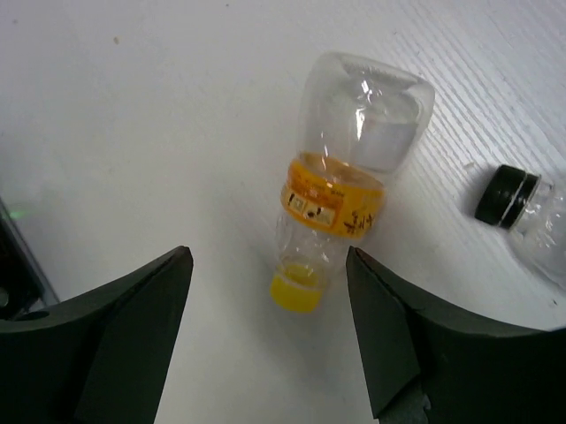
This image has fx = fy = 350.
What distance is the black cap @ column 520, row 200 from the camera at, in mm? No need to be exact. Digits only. 170
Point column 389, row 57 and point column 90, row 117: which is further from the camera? point column 90, row 117
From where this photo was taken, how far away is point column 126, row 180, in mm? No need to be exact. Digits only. 290
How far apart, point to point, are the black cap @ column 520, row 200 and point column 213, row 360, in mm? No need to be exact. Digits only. 241
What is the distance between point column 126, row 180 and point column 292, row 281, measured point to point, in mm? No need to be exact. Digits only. 174
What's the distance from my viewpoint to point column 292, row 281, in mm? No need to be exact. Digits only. 209
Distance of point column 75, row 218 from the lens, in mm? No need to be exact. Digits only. 316
